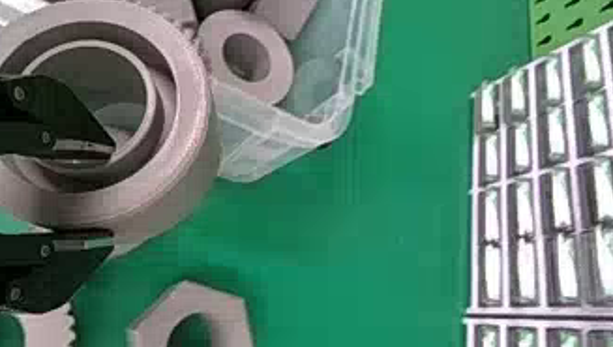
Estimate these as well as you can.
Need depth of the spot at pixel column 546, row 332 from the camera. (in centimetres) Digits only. 41.6
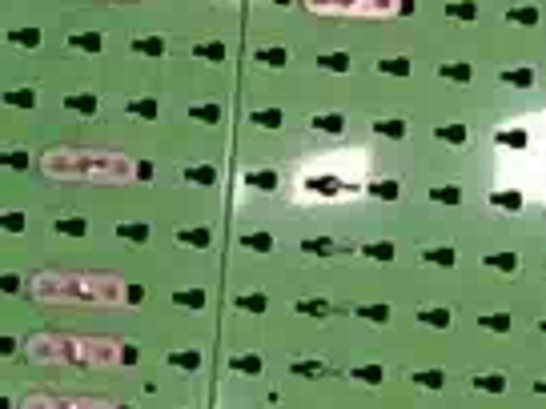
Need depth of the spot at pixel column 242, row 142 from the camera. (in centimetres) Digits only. 71.7
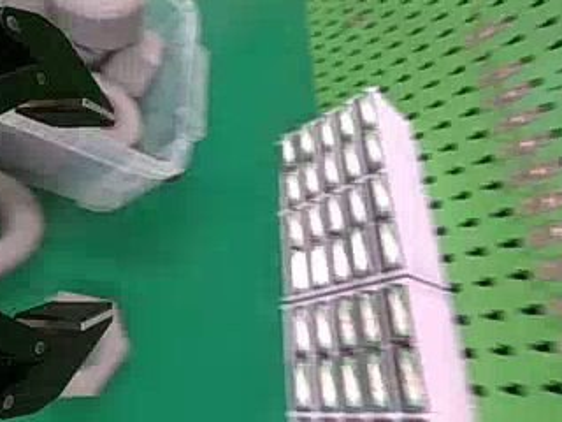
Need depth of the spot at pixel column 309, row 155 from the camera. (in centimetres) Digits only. 69.5
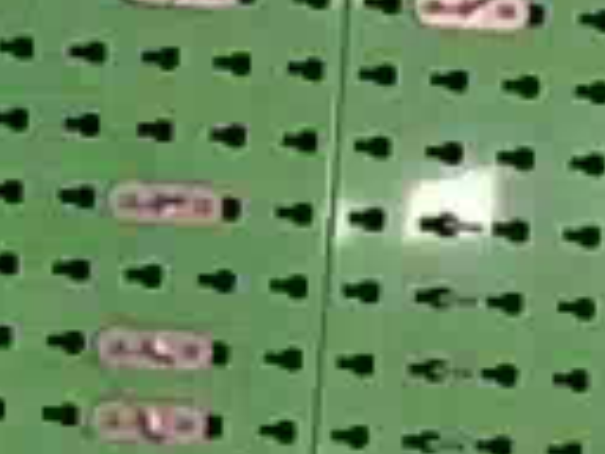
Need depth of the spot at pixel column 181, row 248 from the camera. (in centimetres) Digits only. 69.9
